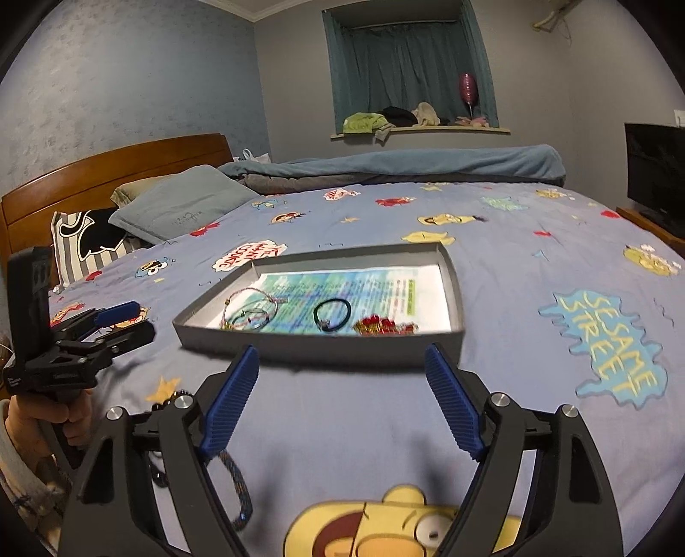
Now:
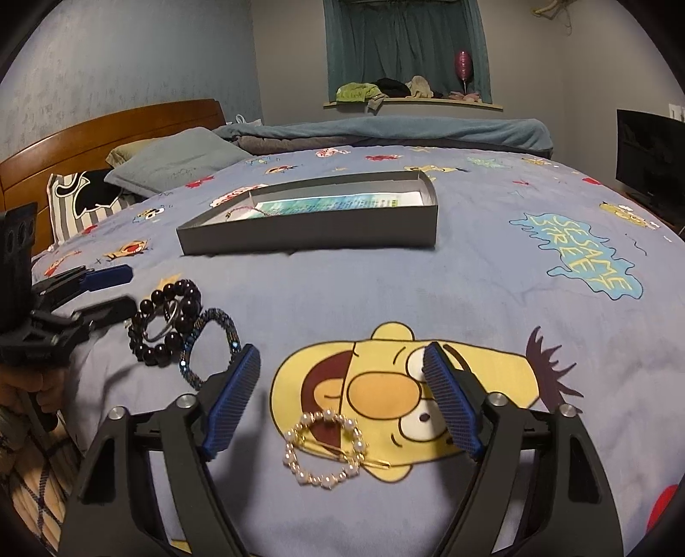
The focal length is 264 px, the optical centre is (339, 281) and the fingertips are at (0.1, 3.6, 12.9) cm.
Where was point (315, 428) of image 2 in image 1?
out of view
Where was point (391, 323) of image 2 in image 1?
[404, 486]
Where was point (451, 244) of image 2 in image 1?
[476, 362]
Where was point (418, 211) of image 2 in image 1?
[441, 339]
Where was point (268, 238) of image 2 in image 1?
[269, 352]
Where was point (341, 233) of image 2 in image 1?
[351, 357]
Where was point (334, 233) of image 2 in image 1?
[343, 357]
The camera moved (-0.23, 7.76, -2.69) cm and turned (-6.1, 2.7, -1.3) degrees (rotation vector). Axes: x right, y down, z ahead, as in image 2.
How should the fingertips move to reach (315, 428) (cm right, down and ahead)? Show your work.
Match in image 1: out of view, so can't triangulate
Estimated depth ≈ 11.3 cm
Right of the camera ≈ -1.1 cm
Down from the camera ≈ 7.1 cm
From the fingertips = (right, down, depth) - fingertips = (-1.1, 7.1, 11.3) - (0.1, 3.6, 12.9) = (-1.2, 3.5, -1.6) cm
Is that point where the fingertips would close? no
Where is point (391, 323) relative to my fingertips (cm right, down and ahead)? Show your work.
Match in image 1: (404, 486)
Lens distortion: too large to triangulate
Estimated depth ≈ 15.2 cm
Right of the camera = (x - centre x) · depth / focal length = (391 - 339) · 15.2 / 264 = 3.0 cm
Down from the camera = (y - centre y) · depth / focal length = (323 - 281) · 15.2 / 264 = 2.4 cm
From the fingertips = (right, down, depth) - fingertips = (3.0, 2.4, 15.2) - (0.1, 3.6, 12.9) = (2.9, -1.2, 2.3) cm
Is that point where the fingertips would close? no
